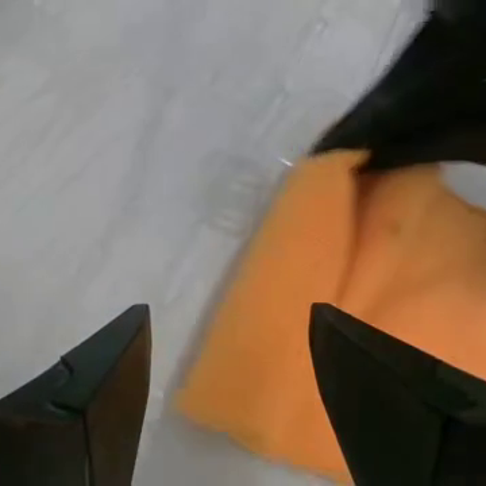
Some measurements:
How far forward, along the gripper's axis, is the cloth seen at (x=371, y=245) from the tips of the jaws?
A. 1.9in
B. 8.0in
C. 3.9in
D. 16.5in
C
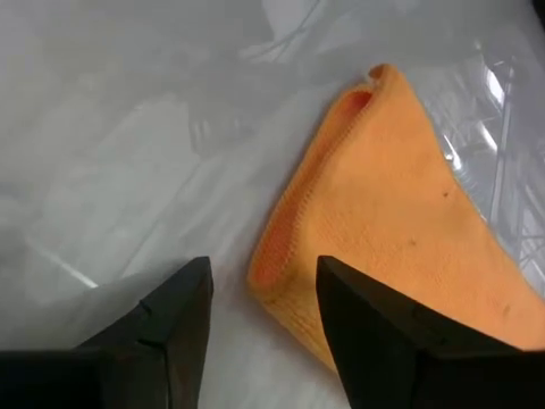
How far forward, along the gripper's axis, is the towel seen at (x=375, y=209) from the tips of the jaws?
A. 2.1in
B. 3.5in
A
